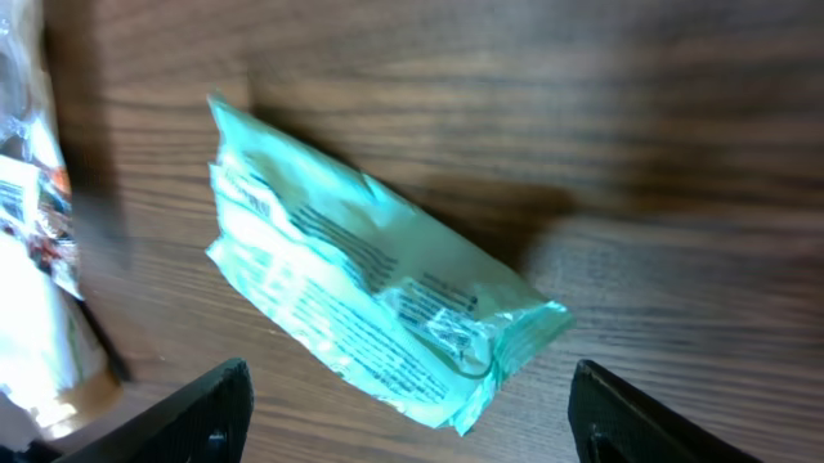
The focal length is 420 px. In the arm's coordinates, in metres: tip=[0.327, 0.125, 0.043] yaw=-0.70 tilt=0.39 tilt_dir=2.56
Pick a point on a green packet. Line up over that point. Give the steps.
Green packet: at (416, 315)
Spot straight below the gripper: (439, 323)
Error right in the image ≈ -0.007 m
Error up in the image ≈ 0.001 m
Image right, in the arm's axes = (cos(yaw), sin(yaw)) = (cos(-0.70), sin(-0.70)) = (0.765, -0.644)
Image up, in the arm's axes = (-sin(yaw), cos(yaw)) = (0.644, 0.765)
Move = error right · image right + error up · image up = -0.007 · (0.765, -0.644) + 0.001 · (0.644, 0.765) = (-0.005, 0.005) m
Target = tip + move = (0.327, 0.125) + (-0.005, 0.005) = (0.322, 0.130) m
Length of the move = √((-0.005)² + 0.005²) = 0.007 m
Lined up already (within 0.02 m)? 0.007 < 0.02, so yes
